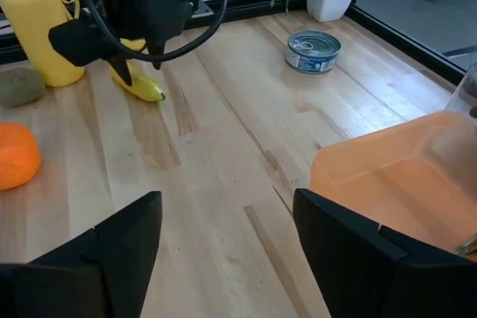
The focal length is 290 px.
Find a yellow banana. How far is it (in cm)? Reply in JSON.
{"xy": [144, 88], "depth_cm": 41.5}
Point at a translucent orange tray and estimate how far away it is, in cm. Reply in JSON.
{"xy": [405, 173], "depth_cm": 33.4}
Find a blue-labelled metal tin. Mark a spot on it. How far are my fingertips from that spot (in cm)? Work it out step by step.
Where the fingertips would meet: pixel (234, 205), depth ~ 10.9 cm
Blue-labelled metal tin: pixel (313, 47), depth ~ 46.8 cm
Forward = object depth - fingertip depth = 46.8 - 10.9 = 35.9 cm
Right of the fingertips ~ 16.3 cm
Down from the fingertips ~ -19.6 cm
Distance = sqrt(forward**2 + right**2 + down**2) = sqrt(35.9**2 + 16.3**2 + (-19.6)**2) = 44.0 cm
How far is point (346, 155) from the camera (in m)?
0.294
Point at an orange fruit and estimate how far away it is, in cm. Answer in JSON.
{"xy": [1, 160], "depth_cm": 29.2}
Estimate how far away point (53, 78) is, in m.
0.441
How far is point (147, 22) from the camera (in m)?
0.288
